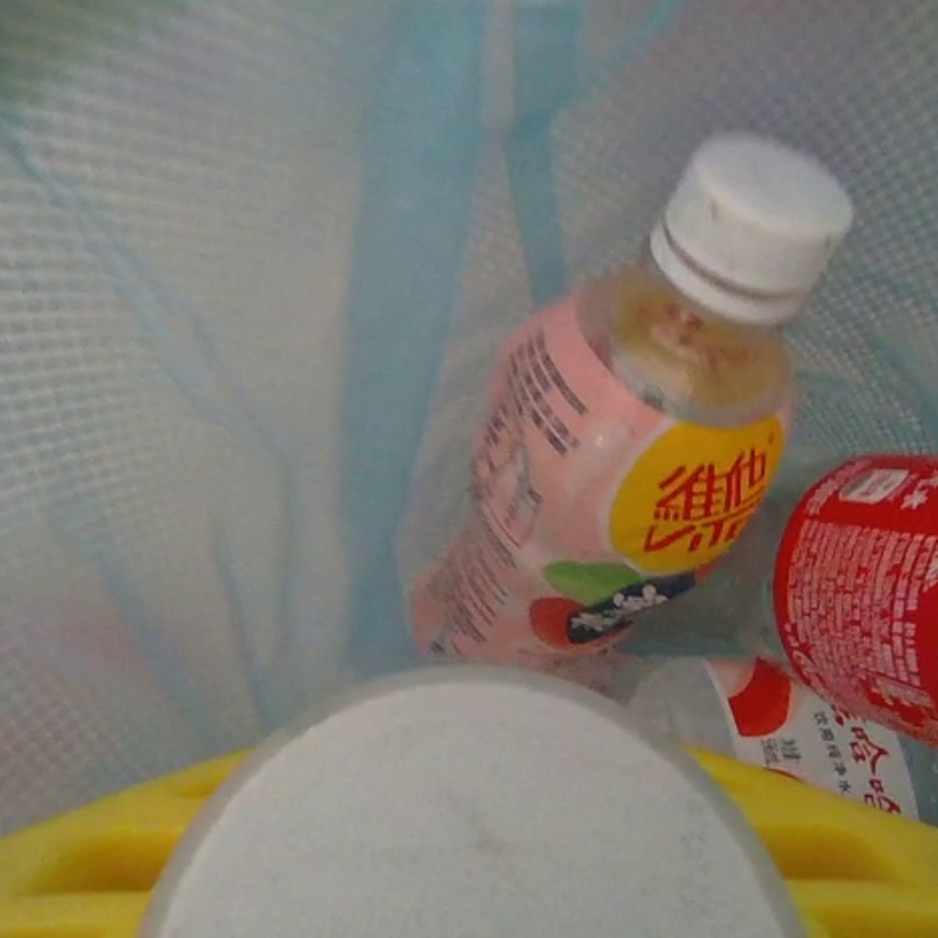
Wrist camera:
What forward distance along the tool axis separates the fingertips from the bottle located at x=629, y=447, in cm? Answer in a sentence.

The fingertips would come level with the bottle located at x=629, y=447 after a forward move of 7.1cm.

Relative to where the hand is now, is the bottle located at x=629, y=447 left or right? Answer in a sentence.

Relative to the gripper, the bottle located at x=629, y=447 is on the right.

